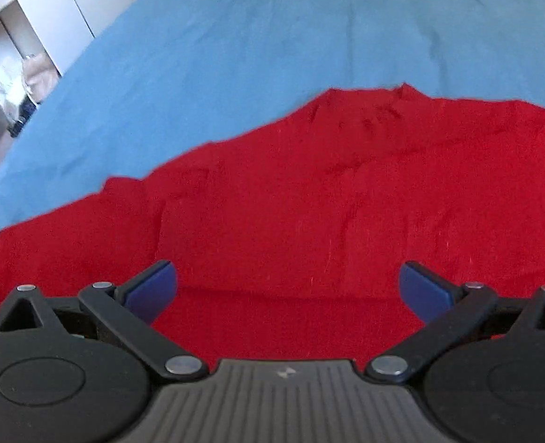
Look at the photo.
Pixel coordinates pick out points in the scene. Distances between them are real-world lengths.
**Question:** Please give distance of the point at <204, 175> from the point at <544, 299>. A rough figure will do.
**Answer:** 0.29 metres

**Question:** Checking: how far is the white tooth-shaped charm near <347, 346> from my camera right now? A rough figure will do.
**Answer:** This image doesn't seem to have a white tooth-shaped charm in it.

**Question:** Give a pixel on the blue bed, and its distance along the optical axis in m.
**Answer:** <304, 14>, 0.52 metres

**Question:** Looking at this photo, what's the depth of the point at <208, 226>? A rough figure will do.
**Answer:** 0.28 metres

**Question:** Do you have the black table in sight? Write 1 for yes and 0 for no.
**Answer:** 0

